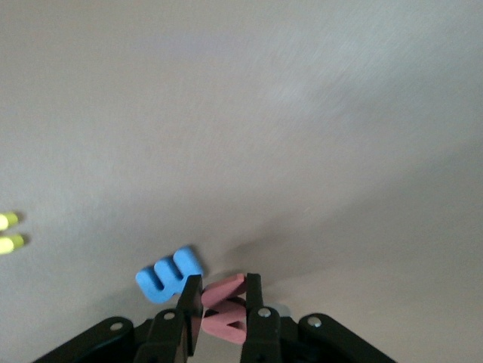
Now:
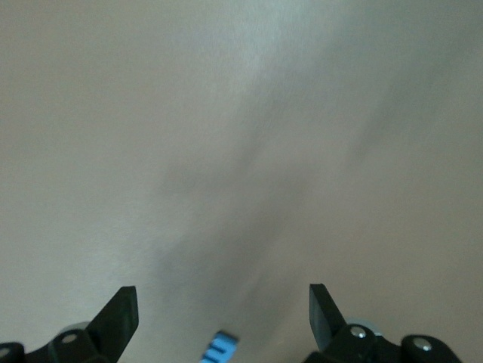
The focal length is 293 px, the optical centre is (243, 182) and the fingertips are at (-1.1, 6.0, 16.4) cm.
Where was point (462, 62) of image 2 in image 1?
out of view
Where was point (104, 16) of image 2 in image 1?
out of view
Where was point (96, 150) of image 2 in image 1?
out of view
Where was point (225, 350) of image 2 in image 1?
[183, 275]
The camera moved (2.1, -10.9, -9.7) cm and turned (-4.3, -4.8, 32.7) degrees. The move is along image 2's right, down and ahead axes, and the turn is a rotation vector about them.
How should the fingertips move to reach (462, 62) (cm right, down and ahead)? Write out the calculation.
Same point in image 1: out of view, so can't triangulate
Estimated depth ≈ 24.2 cm
Right of the camera ≈ 18.3 cm
Down from the camera ≈ -10.0 cm
Offset = (right, down, depth) − fingertips = (18.3, -10.0, 24.2) − (-1.1, 6.0, 16.4) = (19.4, -16.0, 7.8) cm
Between the fingers? no
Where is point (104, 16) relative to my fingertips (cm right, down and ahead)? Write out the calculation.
Same point in image 1: out of view, so can't triangulate
Estimated depth ≈ 23.5 cm
Right of the camera ≈ -11.3 cm
Down from the camera ≈ -13.5 cm
Offset = (right, down, depth) − fingertips = (-11.3, -13.5, 23.5) − (-1.1, 6.0, 16.4) = (-10.2, -19.5, 7.1) cm
Between the fingers? no
